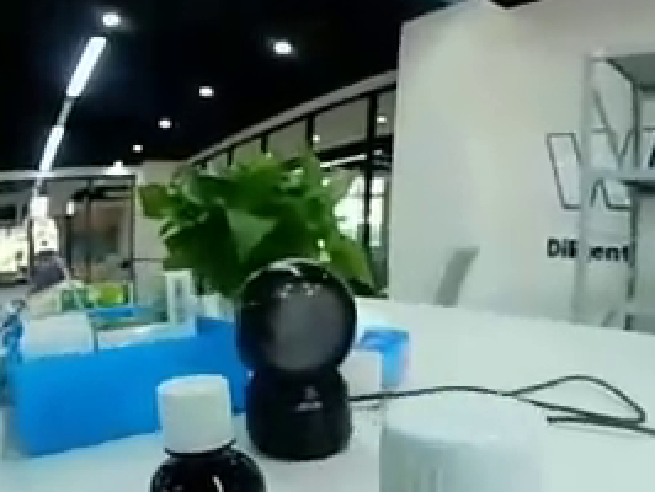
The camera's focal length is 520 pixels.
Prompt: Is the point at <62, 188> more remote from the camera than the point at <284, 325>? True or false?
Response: True.

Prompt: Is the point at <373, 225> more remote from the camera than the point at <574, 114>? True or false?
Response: True.

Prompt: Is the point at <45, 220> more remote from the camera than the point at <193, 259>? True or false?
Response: True.

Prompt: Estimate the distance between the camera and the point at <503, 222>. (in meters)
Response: Approx. 3.02 metres.

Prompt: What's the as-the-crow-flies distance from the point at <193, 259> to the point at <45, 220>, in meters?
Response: Approx. 6.17 metres.

